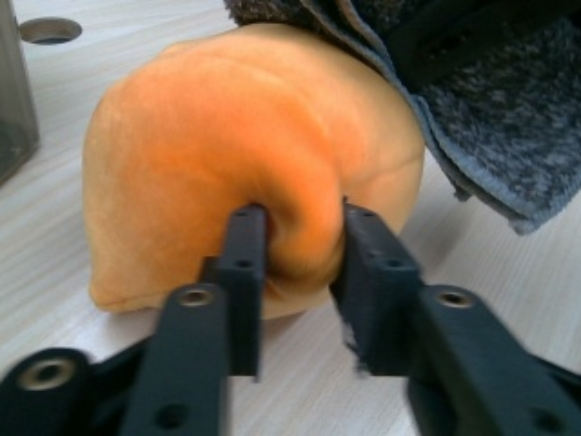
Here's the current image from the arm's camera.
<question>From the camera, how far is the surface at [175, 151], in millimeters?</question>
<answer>98 millimeters</answer>
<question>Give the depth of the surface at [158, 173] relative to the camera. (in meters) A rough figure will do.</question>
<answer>0.10 meters</answer>
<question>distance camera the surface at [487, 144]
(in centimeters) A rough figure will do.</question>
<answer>15 centimeters</answer>
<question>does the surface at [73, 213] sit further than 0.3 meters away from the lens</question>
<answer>Nope</answer>
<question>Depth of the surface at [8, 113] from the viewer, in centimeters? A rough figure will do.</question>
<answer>19 centimeters</answer>
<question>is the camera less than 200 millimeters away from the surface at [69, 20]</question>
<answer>Nope</answer>
